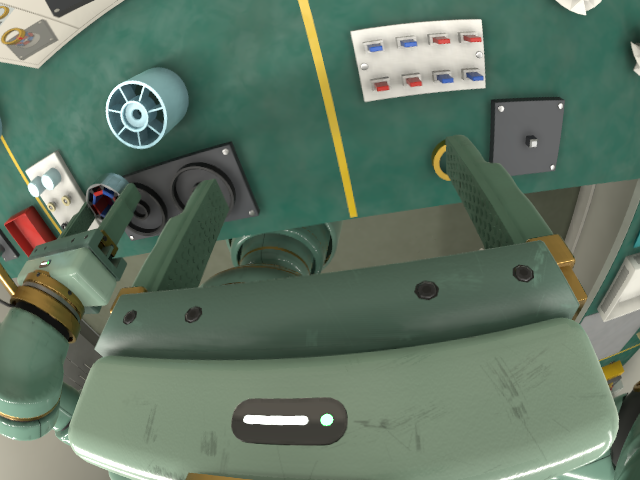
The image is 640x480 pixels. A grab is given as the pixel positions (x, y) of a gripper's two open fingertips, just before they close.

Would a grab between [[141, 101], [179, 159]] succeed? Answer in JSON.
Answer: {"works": false, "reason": "finger_hits_object"}

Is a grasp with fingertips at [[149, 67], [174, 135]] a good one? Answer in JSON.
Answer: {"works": true}

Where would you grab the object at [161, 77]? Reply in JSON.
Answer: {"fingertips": [[136, 71], [172, 133]]}

